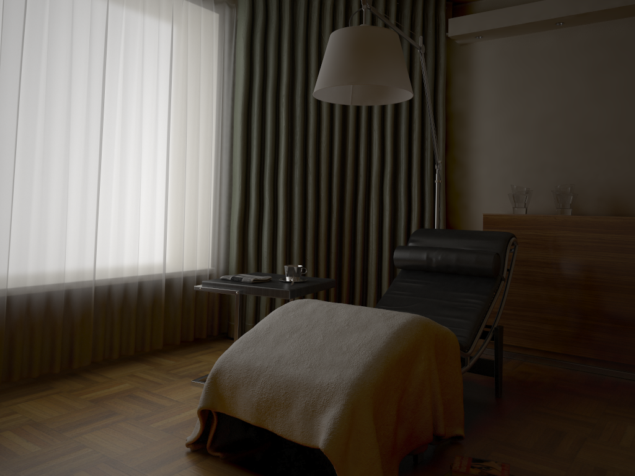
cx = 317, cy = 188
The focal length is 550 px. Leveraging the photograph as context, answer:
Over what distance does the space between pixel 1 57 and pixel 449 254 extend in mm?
2388

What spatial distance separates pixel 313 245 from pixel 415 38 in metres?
1.67

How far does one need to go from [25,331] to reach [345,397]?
1.83 m

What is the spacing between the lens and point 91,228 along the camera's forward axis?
115 inches

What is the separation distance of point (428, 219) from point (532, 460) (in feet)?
6.72

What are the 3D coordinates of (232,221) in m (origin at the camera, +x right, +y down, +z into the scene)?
(-0.58, 0.22, 3.74)

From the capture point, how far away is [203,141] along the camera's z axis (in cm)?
361

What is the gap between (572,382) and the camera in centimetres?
294

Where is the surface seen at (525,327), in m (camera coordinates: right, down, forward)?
(1.27, 0.85, 3.35)

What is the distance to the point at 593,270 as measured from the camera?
3.14 metres

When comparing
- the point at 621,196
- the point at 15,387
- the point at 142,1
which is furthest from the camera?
the point at 621,196

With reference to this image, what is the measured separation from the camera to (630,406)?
260 cm

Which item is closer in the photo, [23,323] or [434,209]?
[23,323]

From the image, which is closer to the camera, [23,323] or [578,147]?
[23,323]

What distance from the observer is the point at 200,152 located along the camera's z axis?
141 inches

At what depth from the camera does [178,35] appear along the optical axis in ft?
11.2

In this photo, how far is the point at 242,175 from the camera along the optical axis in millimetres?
3709

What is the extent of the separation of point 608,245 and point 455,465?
1.88 m

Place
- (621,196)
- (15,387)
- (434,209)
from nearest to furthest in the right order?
(15,387), (621,196), (434,209)

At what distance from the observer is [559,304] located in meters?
3.24

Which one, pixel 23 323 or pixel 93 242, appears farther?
pixel 93 242

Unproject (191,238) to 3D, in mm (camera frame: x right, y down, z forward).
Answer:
(-807, 317, 3501)

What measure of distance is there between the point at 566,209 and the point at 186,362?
8.03ft
